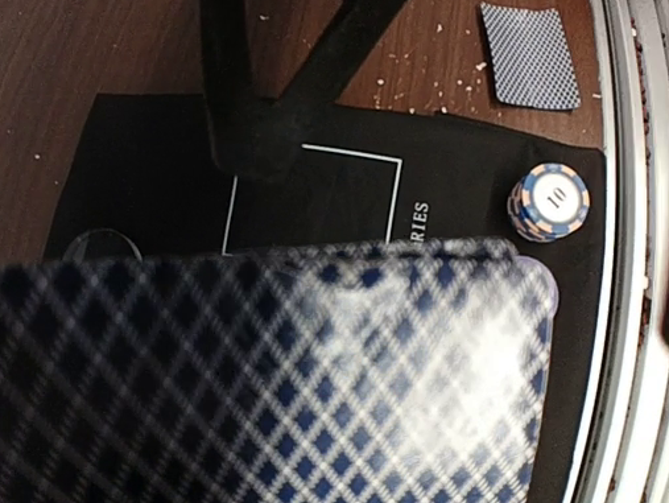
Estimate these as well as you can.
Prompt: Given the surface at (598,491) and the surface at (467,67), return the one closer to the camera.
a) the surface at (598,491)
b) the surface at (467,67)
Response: a

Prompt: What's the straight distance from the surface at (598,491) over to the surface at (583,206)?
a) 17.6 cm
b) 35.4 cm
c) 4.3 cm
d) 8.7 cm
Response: a

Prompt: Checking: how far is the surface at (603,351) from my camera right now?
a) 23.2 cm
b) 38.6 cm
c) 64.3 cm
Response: a

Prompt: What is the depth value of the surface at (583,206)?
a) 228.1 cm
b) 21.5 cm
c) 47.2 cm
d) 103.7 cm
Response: b

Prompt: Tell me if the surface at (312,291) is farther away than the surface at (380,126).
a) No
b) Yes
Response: a

